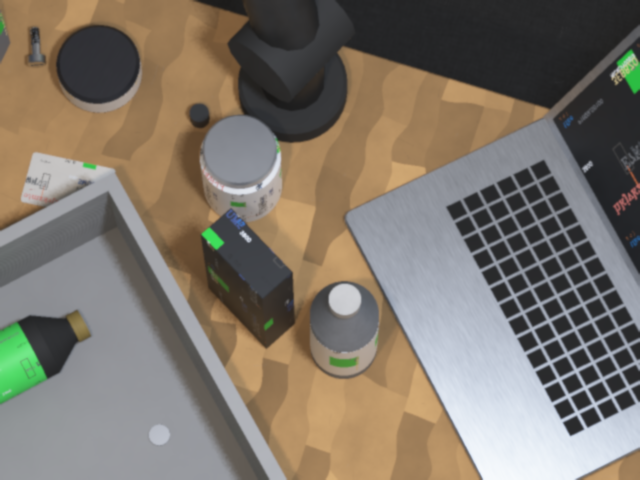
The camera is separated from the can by 9 ft.
